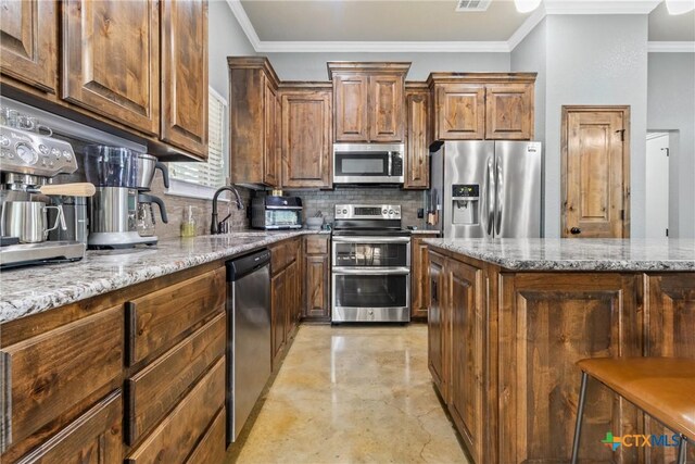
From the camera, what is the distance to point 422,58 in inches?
173

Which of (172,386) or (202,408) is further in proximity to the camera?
(202,408)

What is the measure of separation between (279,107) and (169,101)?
8.13ft

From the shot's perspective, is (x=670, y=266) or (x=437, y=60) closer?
(x=670, y=266)

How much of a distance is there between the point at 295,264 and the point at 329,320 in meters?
0.80

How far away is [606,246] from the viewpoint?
172cm

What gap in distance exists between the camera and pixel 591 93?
3.65 m

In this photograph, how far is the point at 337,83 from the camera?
383cm

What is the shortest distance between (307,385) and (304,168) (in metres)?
2.37

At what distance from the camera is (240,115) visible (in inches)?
136

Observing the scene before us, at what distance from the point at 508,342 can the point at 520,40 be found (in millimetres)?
4099

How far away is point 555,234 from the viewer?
11.9ft

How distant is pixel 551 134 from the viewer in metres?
3.65

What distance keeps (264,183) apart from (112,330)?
2.90m

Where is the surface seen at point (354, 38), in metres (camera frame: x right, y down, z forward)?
(0.08, -2.23, 4.21)

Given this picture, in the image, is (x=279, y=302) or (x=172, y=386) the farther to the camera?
(x=279, y=302)

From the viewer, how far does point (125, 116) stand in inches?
50.6

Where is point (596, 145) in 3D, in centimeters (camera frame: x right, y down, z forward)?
(250, -87, 366)

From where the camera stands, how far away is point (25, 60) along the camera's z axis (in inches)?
34.2

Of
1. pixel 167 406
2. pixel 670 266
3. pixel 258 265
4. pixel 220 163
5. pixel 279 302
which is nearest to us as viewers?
pixel 167 406

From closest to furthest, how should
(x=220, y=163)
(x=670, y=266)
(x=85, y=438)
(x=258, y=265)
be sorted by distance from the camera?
(x=85, y=438) → (x=670, y=266) → (x=258, y=265) → (x=220, y=163)

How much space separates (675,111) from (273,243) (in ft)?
17.1

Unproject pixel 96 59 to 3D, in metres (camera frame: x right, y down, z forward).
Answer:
(-0.77, -0.53, 1.11)
